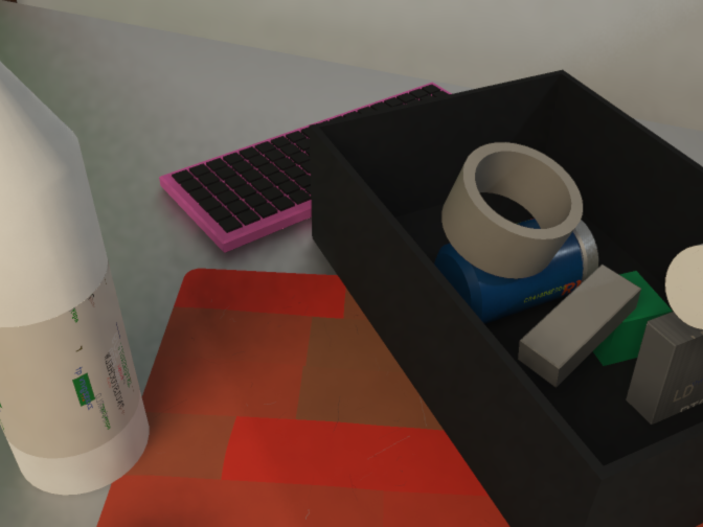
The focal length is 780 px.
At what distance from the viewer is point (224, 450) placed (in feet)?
1.79

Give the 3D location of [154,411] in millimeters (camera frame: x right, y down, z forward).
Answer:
(-143, 108, 571)

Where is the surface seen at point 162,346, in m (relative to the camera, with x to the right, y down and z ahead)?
(-0.149, 0.066, 0.621)

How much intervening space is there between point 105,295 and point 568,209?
1.091 feet

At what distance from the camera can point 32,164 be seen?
378 mm

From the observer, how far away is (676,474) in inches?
16.94

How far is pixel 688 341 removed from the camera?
1.698 ft

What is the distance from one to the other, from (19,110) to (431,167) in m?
0.43

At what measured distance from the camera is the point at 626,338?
589mm

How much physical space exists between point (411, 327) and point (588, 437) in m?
0.15

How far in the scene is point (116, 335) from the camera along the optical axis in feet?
1.56

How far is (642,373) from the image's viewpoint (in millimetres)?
552

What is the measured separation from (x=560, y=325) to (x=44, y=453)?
13.79 inches

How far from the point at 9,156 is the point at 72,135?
0.05 meters

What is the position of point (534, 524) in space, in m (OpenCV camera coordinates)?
(0.110, 0.158, 0.470)

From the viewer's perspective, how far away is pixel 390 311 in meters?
0.59

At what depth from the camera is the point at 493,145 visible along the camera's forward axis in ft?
1.94

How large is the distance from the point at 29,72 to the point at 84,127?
0.16 m
